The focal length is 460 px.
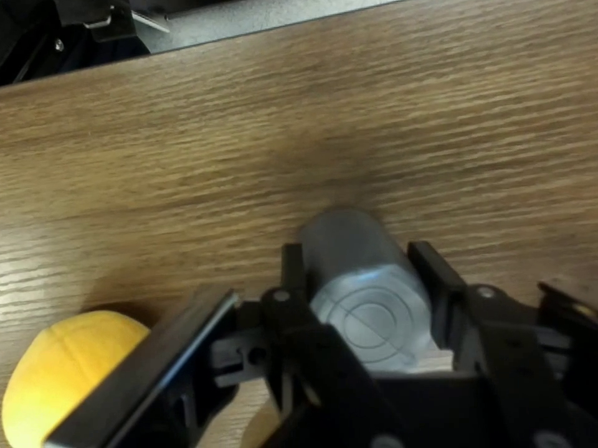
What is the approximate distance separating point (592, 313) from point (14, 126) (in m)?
0.224

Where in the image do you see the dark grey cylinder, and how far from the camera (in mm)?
(370, 315), 143 mm

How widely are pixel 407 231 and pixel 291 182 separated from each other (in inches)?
2.25

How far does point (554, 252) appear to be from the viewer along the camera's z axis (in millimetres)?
212

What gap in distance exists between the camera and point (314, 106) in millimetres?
193

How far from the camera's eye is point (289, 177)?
20.3cm

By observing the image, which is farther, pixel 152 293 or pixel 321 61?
pixel 152 293

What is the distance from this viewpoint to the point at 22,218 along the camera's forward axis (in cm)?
21.0

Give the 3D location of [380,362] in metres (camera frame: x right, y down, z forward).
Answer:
(0.026, 0.044, 0.147)

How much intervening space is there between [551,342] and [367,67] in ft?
0.400

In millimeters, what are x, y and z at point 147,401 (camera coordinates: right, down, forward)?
(-29, 34, 86)

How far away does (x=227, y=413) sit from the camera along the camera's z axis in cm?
24.3

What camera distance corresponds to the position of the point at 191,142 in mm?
198

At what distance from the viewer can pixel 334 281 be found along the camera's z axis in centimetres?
14.2

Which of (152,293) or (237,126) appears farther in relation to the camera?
(152,293)

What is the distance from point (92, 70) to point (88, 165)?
0.134ft

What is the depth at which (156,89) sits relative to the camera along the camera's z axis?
19.1cm
